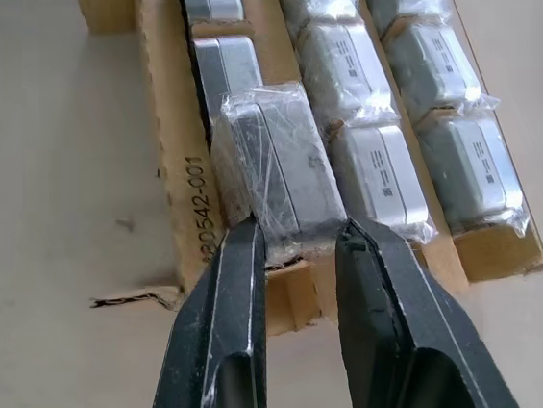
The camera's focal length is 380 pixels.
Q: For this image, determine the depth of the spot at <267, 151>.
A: 9.8 cm
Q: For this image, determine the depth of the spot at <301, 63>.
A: 15.4 cm
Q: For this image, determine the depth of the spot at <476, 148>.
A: 14.6 cm
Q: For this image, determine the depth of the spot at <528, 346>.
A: 16.8 cm
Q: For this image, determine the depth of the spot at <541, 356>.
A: 16.8 cm
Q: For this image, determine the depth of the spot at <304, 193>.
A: 9.6 cm
